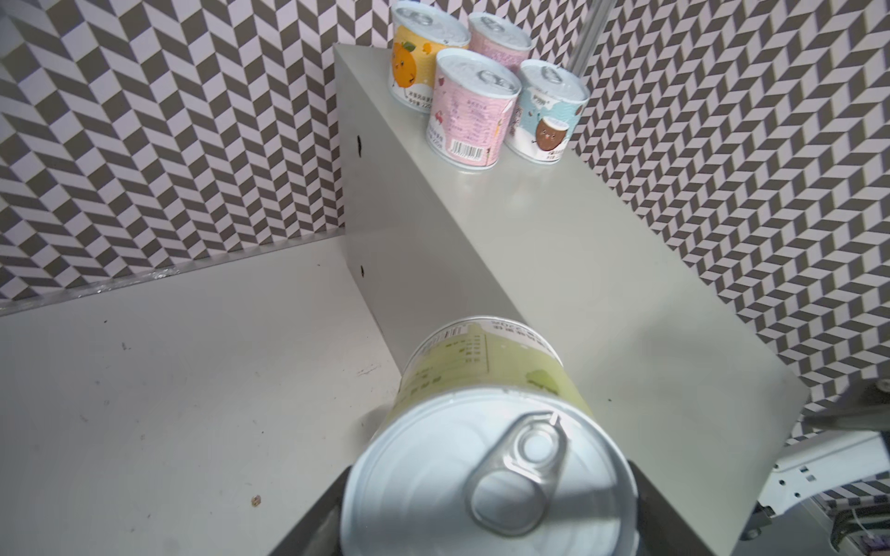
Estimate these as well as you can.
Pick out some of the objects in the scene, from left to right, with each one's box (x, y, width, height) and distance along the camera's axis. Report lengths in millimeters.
- yellow tin can: [389, 1, 81, 112], 278 mm
- pink tin can: [426, 49, 95, 121], 249 mm
- pink tin can: [468, 13, 65, 60], 330 mm
- light blue tin can: [505, 60, 85, 104], 296 mm

